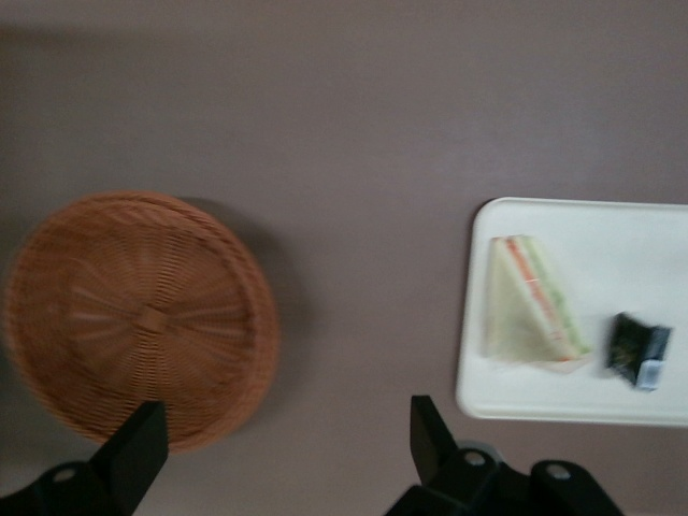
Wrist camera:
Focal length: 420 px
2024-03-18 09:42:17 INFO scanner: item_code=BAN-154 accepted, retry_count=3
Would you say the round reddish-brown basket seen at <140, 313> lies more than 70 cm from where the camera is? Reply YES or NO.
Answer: NO
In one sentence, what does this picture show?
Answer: A robot's-eye view of a plain surface with a round woven basket on one side and a white tray holding a sandwich and a small dark packet on the other.
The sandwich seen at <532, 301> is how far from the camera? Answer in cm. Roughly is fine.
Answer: 48 cm
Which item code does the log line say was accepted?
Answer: BAN-154
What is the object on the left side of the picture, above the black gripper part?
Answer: A round woven basket
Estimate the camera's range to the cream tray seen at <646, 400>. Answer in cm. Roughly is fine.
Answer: 50 cm
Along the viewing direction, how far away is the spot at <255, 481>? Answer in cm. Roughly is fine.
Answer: 53 cm
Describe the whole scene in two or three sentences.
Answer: An empty, round, reddish-brown woven basket sits on the left of a plain greyish surface. On the right is a white rectangular tray, partly cut off by the edge of the photo, holding a wedge-shaped sandwich and a small black packet. Black gripper parts reach in from the bottom of the view.
